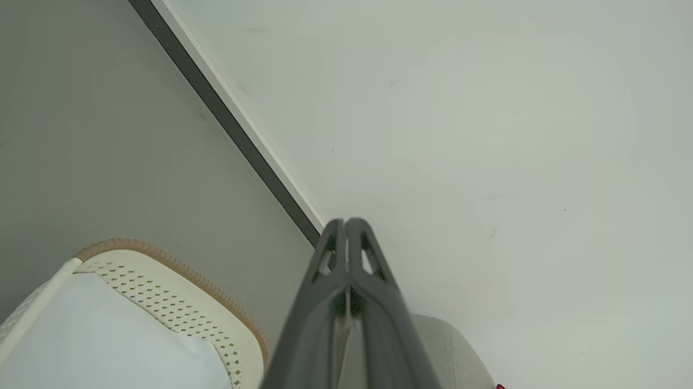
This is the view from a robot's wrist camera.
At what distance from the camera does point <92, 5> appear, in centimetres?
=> 57 cm or so.
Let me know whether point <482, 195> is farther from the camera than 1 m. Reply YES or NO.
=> NO.
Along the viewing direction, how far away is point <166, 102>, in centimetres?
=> That's 65 cm.
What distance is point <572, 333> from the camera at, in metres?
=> It's about 0.95 m away.
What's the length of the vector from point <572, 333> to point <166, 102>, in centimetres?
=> approx 116 cm
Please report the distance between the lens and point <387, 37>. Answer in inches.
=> Approximately 24 in.
